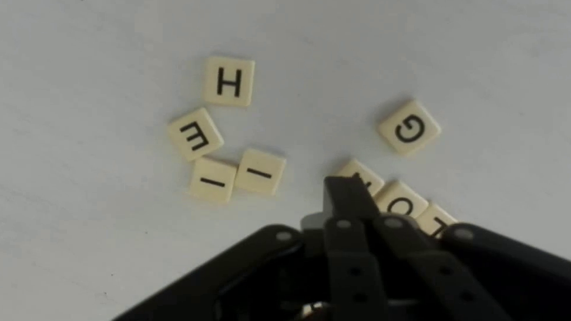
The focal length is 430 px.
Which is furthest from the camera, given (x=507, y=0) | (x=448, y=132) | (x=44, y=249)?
(x=44, y=249)

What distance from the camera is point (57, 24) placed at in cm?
16.5

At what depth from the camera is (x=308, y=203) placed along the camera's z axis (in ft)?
0.645

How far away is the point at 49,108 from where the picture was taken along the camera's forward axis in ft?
0.590

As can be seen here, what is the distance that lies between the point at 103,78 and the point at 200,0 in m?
0.052

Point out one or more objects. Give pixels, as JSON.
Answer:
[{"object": "half-hidden tile", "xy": [358, 168]}]

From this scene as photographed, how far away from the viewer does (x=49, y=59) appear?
6.71 inches

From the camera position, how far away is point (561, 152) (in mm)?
185

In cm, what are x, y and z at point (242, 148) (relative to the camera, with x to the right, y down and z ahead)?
(-1.8, -0.5, 18.6)

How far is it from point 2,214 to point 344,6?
0.184m

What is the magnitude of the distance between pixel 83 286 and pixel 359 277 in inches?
6.99

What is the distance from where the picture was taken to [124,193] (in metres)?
0.197

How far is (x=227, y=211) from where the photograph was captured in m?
0.199

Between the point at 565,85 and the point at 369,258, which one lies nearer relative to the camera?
the point at 369,258

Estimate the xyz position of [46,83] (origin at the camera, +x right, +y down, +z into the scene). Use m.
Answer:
(-0.099, -0.032, 0.175)

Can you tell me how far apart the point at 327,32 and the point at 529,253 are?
0.329 ft

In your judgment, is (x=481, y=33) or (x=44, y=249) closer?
(x=481, y=33)

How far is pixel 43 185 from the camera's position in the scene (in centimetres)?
19.6
